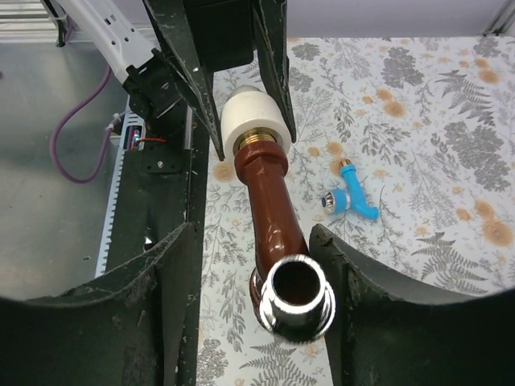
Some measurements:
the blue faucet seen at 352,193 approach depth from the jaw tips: 9.3 inches
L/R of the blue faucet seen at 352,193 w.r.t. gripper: right
